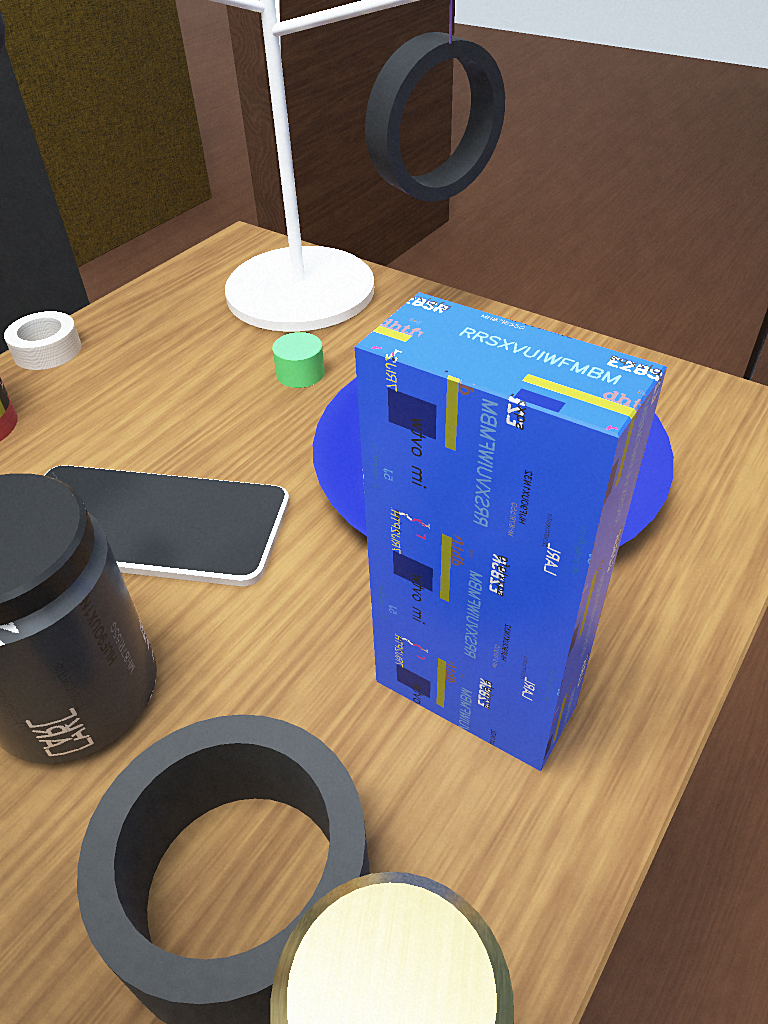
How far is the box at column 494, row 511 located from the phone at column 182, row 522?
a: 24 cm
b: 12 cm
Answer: a
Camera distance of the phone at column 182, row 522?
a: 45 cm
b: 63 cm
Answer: a
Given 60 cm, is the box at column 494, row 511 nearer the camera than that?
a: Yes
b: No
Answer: a
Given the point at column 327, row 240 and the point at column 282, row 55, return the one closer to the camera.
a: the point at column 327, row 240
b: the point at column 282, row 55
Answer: b
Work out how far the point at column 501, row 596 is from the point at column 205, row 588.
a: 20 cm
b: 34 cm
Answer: a
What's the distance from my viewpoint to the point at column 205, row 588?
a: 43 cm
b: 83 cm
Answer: a
